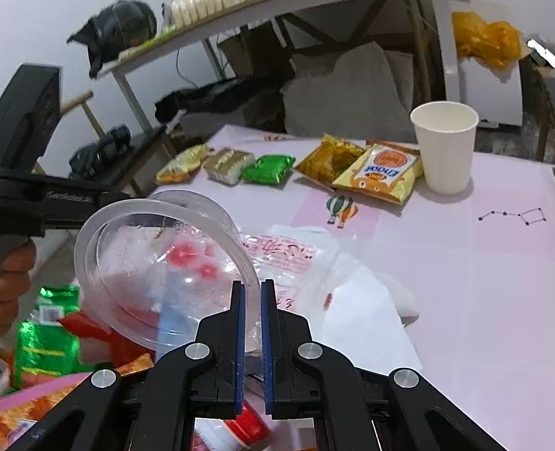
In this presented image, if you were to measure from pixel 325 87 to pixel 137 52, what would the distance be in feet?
2.194

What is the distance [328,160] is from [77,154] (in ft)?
3.066

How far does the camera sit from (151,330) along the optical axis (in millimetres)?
153

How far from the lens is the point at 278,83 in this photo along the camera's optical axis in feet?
3.698

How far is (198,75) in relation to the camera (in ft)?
4.626

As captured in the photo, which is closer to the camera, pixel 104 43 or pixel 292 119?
pixel 104 43

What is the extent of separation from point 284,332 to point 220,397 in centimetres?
3.3

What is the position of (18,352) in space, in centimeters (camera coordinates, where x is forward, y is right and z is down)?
(24.4, -30.5, 15.8)

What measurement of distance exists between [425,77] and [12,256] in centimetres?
132.0

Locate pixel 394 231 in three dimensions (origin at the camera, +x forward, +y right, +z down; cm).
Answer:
(28.1, 11.3, 0.6)

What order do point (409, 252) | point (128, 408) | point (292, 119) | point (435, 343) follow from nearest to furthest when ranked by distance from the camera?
point (128, 408), point (435, 343), point (409, 252), point (292, 119)

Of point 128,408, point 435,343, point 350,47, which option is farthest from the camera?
point 350,47

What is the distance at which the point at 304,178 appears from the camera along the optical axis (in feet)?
1.299

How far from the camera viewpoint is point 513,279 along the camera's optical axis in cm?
19.7

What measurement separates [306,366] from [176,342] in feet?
0.325

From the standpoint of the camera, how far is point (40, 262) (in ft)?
4.744

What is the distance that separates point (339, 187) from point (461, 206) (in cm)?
13.9

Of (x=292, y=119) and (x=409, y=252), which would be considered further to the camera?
(x=292, y=119)

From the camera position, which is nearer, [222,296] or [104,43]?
[222,296]

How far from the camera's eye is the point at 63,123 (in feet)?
4.243

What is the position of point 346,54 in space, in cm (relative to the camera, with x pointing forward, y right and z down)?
(103.8, 27.9, -65.9)

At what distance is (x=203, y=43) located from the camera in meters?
1.262

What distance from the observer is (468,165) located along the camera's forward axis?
26.3 centimetres
